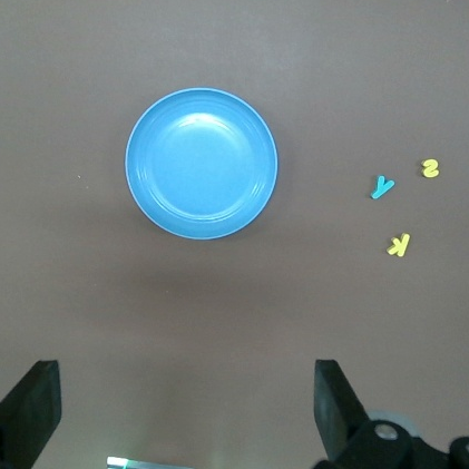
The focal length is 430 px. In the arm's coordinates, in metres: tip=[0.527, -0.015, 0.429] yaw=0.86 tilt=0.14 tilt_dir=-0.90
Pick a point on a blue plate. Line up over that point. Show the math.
Blue plate: pixel (202, 154)
Going straight down, the gripper lands at: (216, 182)
Gap right in the picture: about -0.018 m
Gap up in the picture: about 0.037 m
Picture right, in the arm's axes = (cos(yaw), sin(yaw)) = (cos(0.86), sin(0.86)) = (0.652, 0.758)
Picture up, in the arm's axes = (-sin(yaw), cos(yaw)) = (-0.758, 0.652)
Move = gap right * picture right + gap up * picture up = -0.018 * (0.652, 0.758) + 0.037 * (-0.758, 0.652) = (-0.040, 0.010) m
Goal = tip + move = (0.527, -0.015) + (-0.040, 0.010) = (0.487, -0.005) m
Distance to move = sqrt((-0.040)^2 + 0.010^2) = 0.041 m
Lined up to begin with (within 0.02 m)? 0.041 >= 0.02, so no
